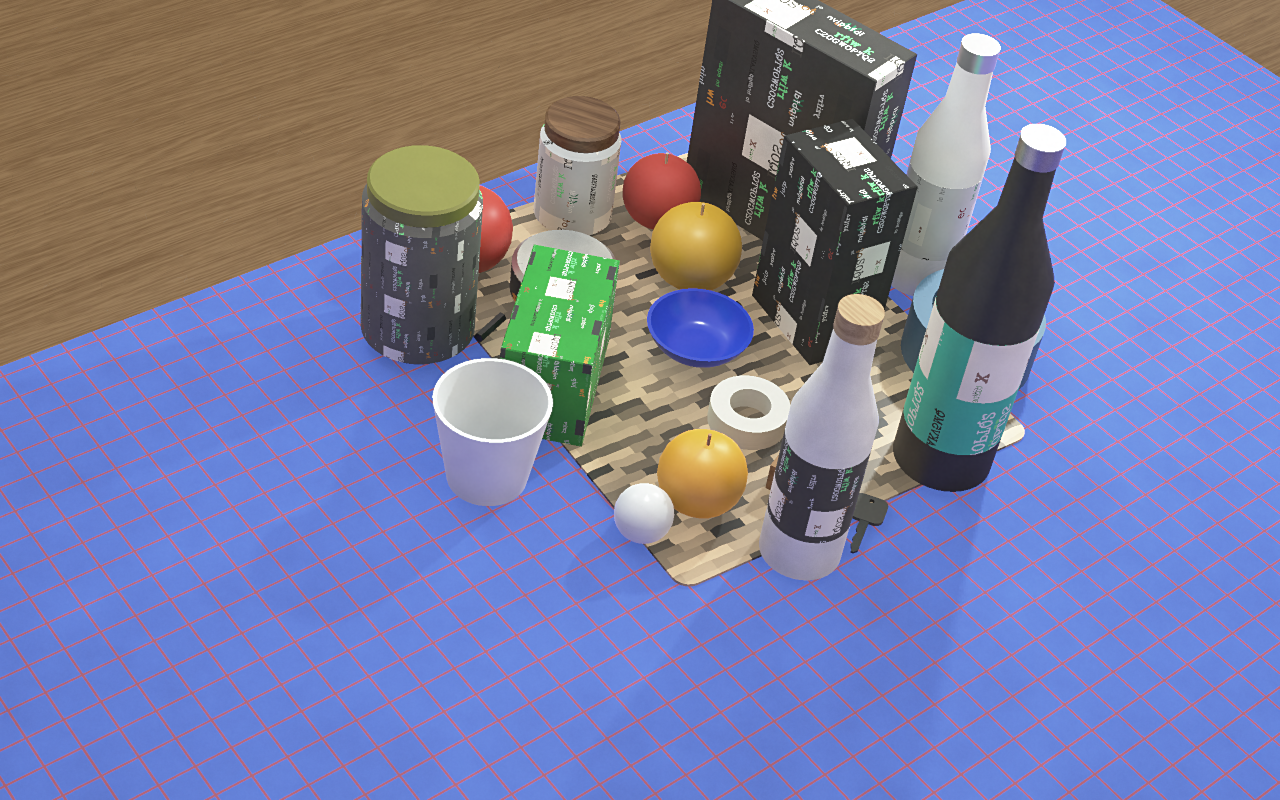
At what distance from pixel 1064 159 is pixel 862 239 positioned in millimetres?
404

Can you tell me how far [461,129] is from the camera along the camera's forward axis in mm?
3125

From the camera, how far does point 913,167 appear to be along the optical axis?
151.8 cm

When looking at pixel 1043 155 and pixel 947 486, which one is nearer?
pixel 1043 155

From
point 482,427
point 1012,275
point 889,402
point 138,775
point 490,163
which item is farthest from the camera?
point 490,163

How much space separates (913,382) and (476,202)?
1.137ft

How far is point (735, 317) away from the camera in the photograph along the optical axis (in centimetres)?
151.1

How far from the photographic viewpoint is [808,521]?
51.26 inches

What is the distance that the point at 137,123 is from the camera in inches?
119.76

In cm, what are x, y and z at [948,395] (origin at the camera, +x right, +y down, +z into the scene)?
(22.1, -0.3, 136.1)

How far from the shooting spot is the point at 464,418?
137.9 cm

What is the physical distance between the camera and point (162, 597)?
1274mm

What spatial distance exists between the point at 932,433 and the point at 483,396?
1.080 feet

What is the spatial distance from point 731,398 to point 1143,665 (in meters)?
0.36

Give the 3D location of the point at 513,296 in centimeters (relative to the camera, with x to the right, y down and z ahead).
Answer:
(-10.1, -8.3, 151.4)

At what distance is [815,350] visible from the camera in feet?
4.91

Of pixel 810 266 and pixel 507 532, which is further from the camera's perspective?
pixel 810 266
